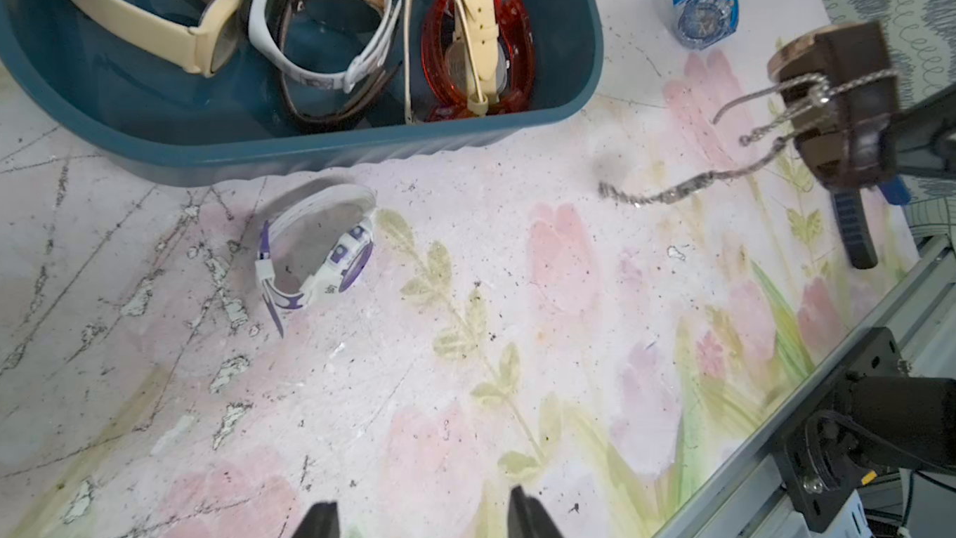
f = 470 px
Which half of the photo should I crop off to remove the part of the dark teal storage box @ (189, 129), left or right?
left
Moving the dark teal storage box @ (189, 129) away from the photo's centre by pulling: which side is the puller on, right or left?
left
